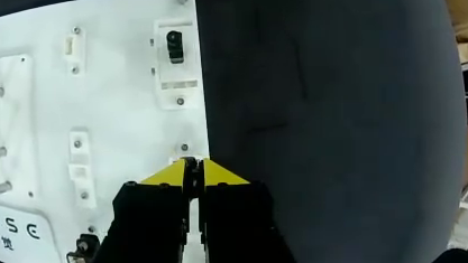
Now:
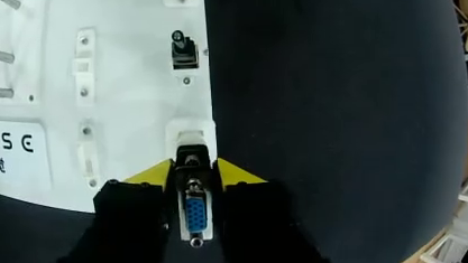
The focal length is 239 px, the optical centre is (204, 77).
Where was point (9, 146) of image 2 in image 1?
[14, 230]
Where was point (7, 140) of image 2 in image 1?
[11, 224]
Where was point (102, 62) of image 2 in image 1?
[99, 163]
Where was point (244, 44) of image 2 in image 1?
[247, 144]
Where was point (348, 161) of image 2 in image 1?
[346, 234]
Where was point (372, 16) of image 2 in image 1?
[379, 88]
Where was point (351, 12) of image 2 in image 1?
[359, 90]
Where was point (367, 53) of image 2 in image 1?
[372, 130]
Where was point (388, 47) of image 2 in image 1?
[393, 118]
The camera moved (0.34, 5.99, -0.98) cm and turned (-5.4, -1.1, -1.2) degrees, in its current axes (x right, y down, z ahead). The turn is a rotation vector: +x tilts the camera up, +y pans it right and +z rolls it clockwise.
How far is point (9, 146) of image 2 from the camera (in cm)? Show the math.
Same point in image 1: (14, 230)
Lens distortion: too large to triangulate
Estimated depth: about 15.2 cm
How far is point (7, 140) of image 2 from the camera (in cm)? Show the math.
Same point in image 1: (11, 224)
Lens distortion: too large to triangulate
Estimated depth: about 15.2 cm
